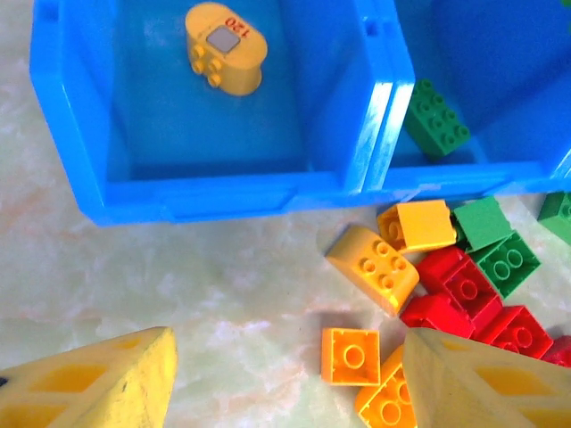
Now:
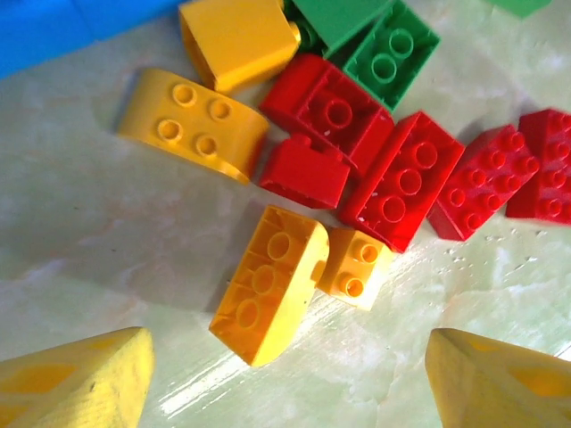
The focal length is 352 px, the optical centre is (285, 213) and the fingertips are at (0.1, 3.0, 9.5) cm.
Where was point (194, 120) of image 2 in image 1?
[383, 265]
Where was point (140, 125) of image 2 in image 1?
[349, 257]
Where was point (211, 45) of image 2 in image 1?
[408, 226]
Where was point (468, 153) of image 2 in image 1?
[555, 347]
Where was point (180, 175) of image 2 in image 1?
[354, 294]
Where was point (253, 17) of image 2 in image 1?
[434, 219]
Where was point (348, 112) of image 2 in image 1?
[474, 291]
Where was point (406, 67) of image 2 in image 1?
[516, 273]
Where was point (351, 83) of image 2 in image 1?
[480, 273]
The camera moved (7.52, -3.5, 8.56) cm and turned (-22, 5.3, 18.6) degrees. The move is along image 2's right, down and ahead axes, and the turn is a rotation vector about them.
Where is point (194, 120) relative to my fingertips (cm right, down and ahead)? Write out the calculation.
In image 1: (383, 265)
Lens distortion: small
Without the rotation = (383, 265) rotated by (22, -5.3, -18.6) degrees = (341, 101)
Shift in x = 341 - 194 = 147 px
Pixels from centre = 341 - 285 = 56 px
Depth = (focal length * move right - pixels from centre * move ahead) / shift = (352 * 7.52 - 56 * 8.56) / 147 = (2647.04 - 479.36) / 147 = 2167.68 / 147 = 14.7 cm
Right of the camera = (x - centre x) * depth / focal length = (194 - 285) * 14.7 / 352 = -3.8 cm
Down from the camera = (y - centre y) * depth / focal length = (120 - 213) * 14.7 / 352 = -3.9 cm
From the fingertips = (right, down, depth) - fingertips = (-3.8, -3.9, 14.7) - (0.1, 3.0, 9.5) = (-3.9, -6.9, 5.2) cm
Between the fingers? no
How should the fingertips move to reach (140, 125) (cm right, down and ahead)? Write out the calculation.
In image 1: (349, 257)
Lens distortion: small
Without the rotation = (349, 257) rotated by (22, -5.3, -18.6) degrees = (306, 104)
Shift in x = 306 - 140 = 166 px
Pixels from centre = 306 - 285 = 21 px
Depth = (focal length * move right - pixels from centre * move ahead) / shift = (352 * 7.52 - 21 * 8.56) / 166 = (2647.04 - 179.76) / 166 = 2467.28 / 166 = 14.9 cm
Right of the camera = (x - centre x) * depth / focal length = (140 - 285) * 14.9 / 352 = -6.1 cm
Down from the camera = (y - centre y) * depth / focal length = (125 - 213) * 14.9 / 352 = -3.7 cm
From the fingertips = (right, down, depth) - fingertips = (-6.1, -3.7, 14.9) - (0.1, 3.0, 9.5) = (-6.2, -6.7, 5.4) cm
Between the fingers? no
